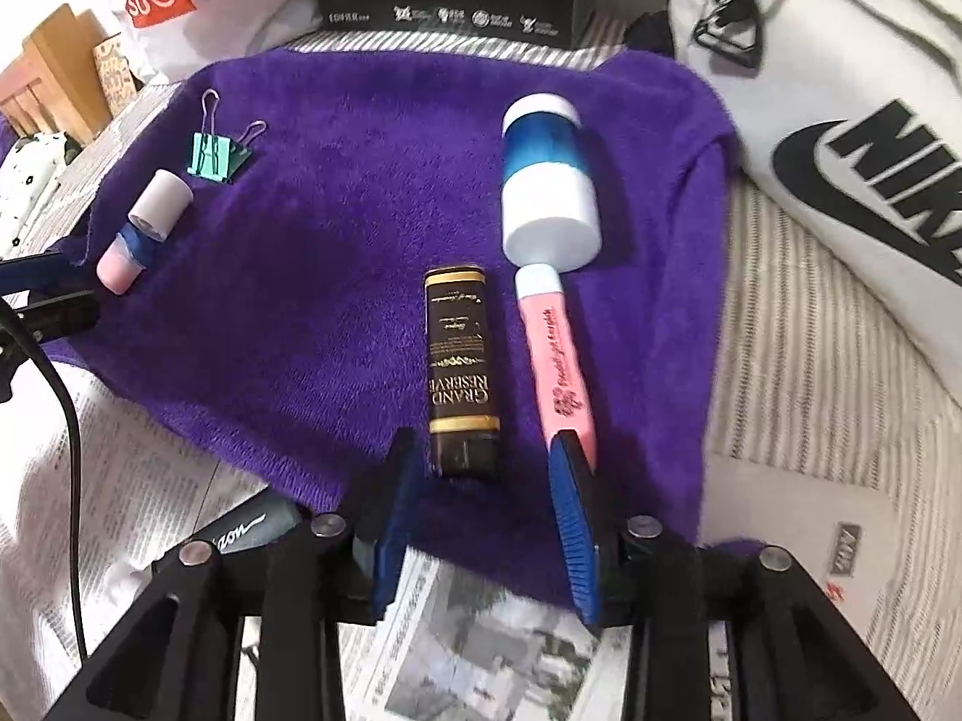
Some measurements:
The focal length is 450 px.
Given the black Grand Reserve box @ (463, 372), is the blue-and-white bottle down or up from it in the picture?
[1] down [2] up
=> 2
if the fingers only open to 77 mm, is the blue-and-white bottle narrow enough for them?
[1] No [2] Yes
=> 2
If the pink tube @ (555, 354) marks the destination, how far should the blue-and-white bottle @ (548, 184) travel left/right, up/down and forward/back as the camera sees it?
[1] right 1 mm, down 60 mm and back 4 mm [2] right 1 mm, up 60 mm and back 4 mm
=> 1
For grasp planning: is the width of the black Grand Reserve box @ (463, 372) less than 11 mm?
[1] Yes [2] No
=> 2
